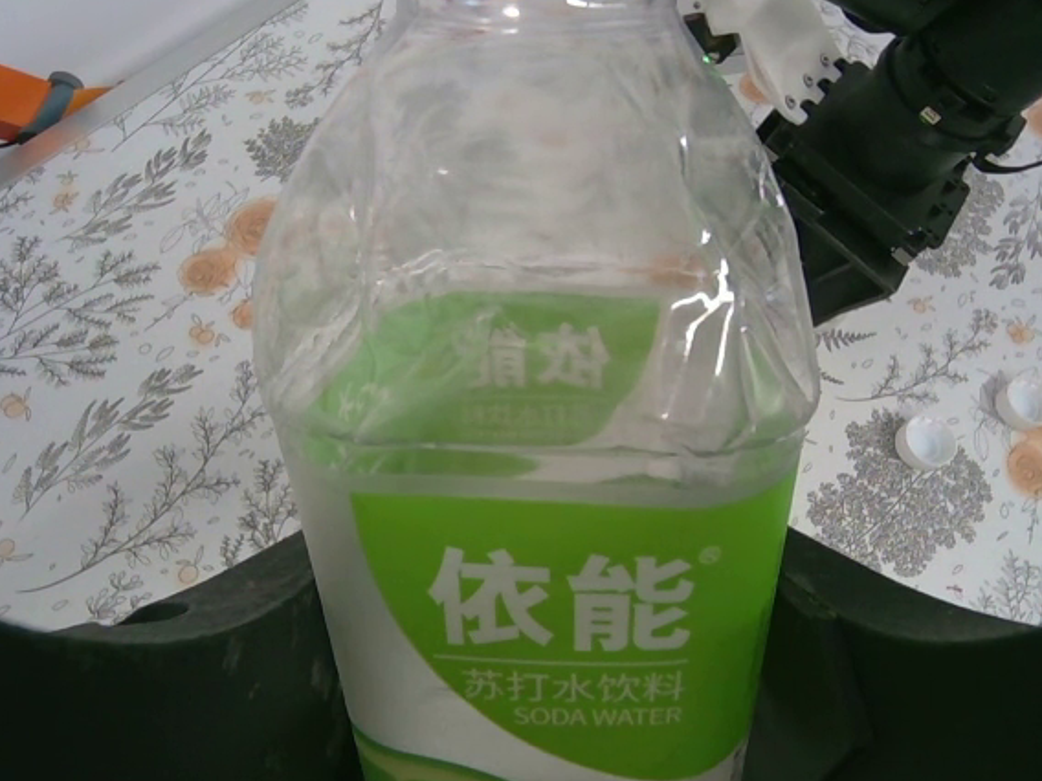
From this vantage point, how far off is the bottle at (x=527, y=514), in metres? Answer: The bottle at (x=527, y=514) sits about 0.069 m away.
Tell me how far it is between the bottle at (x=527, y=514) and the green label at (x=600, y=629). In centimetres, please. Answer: I'd say 1.5 cm.
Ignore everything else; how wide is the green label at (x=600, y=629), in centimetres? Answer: roughly 3.9 cm
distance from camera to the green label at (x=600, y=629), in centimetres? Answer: Approximately 7.2 cm.
